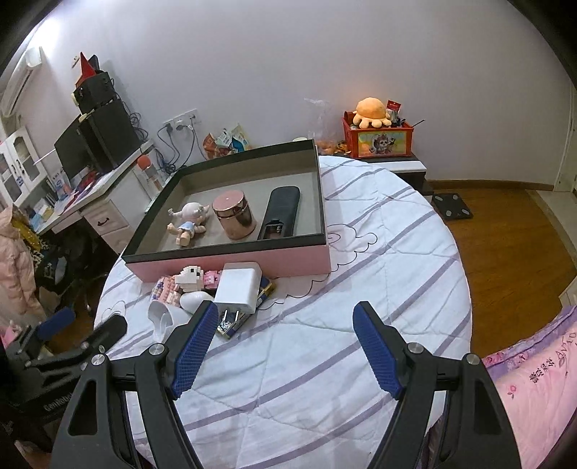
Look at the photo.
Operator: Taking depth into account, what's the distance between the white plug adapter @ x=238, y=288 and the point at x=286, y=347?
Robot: Looks like 7.0 centimetres.
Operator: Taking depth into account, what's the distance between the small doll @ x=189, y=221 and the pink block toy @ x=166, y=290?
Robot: Looks like 11.5 centimetres.
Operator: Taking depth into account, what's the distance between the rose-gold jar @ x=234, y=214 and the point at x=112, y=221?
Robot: Looks like 99.1 centimetres.
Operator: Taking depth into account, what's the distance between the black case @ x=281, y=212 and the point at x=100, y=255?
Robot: Looks like 210.8 centimetres.
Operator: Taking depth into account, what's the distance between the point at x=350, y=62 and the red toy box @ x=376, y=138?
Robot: Looks like 41.3 centimetres.
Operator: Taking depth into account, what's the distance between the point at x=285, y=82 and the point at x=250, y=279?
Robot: Looks like 103.8 centimetres.
